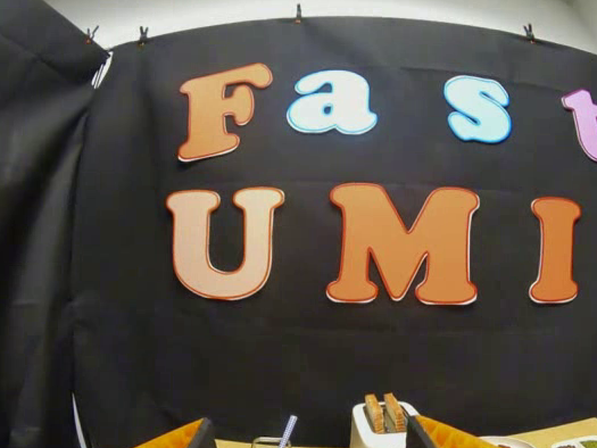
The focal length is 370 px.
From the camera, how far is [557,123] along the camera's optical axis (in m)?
0.83

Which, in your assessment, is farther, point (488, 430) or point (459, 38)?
point (459, 38)

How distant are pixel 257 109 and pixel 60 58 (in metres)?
0.61

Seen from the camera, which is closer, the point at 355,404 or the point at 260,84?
the point at 355,404

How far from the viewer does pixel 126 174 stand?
2.806 ft

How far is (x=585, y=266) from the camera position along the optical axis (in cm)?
73.9

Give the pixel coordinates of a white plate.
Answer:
(514, 446)

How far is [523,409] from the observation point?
2.194ft

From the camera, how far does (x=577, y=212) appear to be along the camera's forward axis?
77.1 cm

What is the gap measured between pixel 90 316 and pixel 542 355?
1.10m

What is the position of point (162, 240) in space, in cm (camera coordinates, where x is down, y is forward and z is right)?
(3.7, 81.3, -31.1)

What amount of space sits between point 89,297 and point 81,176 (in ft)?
1.19

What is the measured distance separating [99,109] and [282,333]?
853 mm

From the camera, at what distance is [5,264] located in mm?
624

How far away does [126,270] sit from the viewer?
31.60 inches

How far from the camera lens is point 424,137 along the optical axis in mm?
832

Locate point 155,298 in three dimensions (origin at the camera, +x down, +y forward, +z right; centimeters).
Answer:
(18.5, 78.4, -32.6)

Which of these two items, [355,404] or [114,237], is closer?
[355,404]
